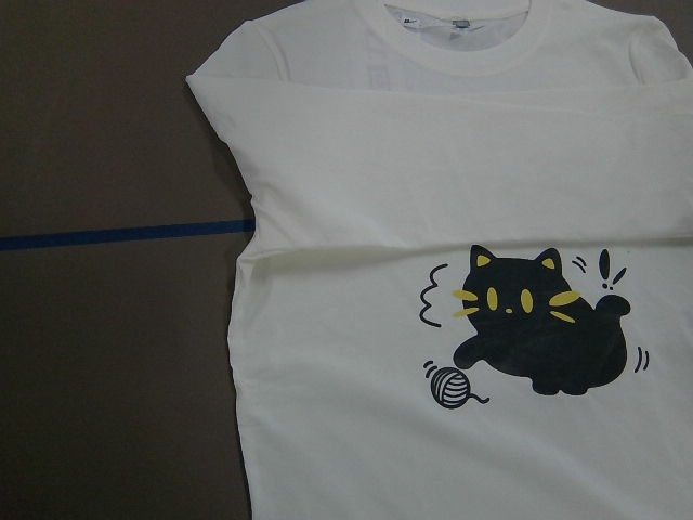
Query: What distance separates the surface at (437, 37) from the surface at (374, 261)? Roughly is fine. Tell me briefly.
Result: 9 inches or so.
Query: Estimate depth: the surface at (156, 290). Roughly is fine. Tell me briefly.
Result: 15 inches from the camera.
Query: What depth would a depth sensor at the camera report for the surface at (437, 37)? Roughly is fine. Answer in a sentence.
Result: The depth is 19 inches.
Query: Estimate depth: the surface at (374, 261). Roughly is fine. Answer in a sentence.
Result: I'd estimate 16 inches.
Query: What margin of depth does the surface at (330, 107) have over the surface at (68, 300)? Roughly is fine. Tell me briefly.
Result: Roughly 3 inches.
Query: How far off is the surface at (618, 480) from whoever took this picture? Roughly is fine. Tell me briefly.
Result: Somewhere near 15 inches.
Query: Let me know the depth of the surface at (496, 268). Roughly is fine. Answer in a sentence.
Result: The surface at (496, 268) sits about 17 inches away.
